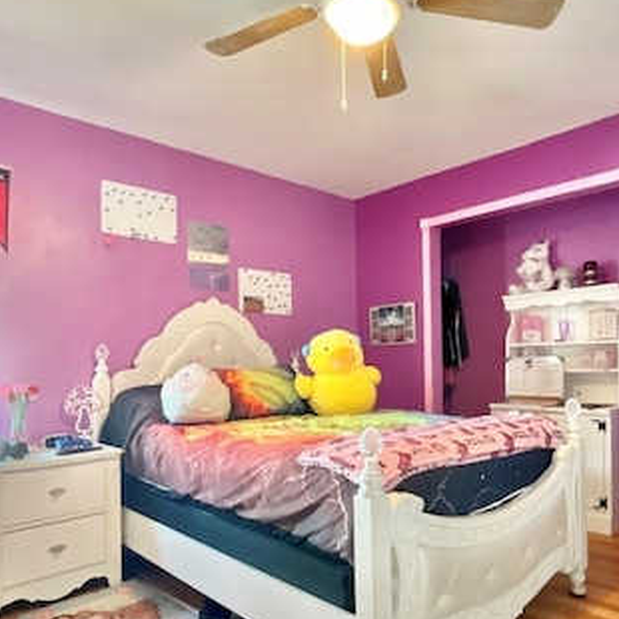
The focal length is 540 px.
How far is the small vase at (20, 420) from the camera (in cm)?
249.6
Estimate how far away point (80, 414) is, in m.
2.898
